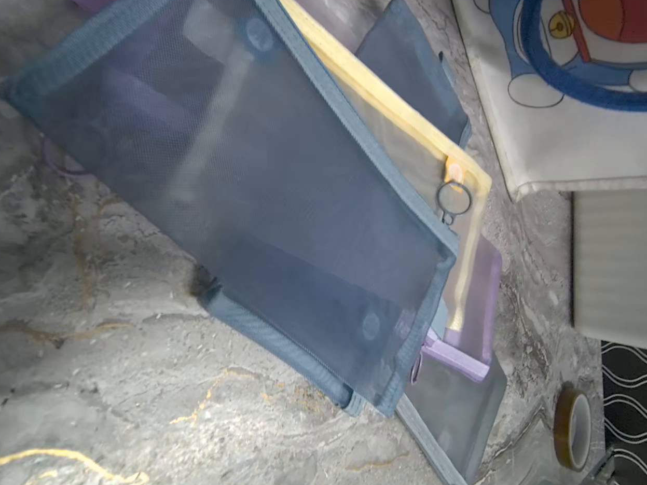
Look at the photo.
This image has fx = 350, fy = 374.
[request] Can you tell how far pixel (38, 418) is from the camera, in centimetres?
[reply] 12.8 centimetres
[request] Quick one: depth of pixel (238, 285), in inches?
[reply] 6.6 inches
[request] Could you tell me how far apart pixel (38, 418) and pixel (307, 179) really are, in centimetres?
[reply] 15.3 centimetres
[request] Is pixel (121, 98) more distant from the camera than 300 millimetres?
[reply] no
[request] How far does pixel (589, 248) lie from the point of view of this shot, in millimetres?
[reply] 462 millimetres
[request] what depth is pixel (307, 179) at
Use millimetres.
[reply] 187 millimetres
